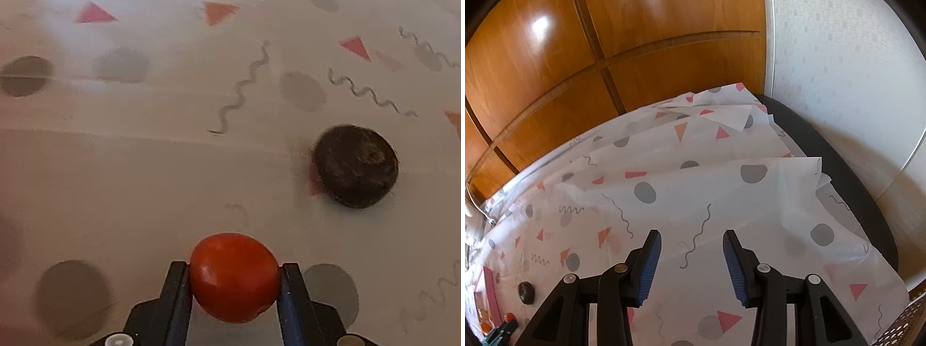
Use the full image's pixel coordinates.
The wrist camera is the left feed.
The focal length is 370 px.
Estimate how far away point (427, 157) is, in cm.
20.4
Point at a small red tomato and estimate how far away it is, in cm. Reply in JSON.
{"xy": [234, 277], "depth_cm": 10.1}
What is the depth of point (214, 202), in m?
0.16
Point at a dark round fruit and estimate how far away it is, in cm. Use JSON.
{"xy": [356, 166], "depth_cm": 16.0}
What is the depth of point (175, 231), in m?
0.14
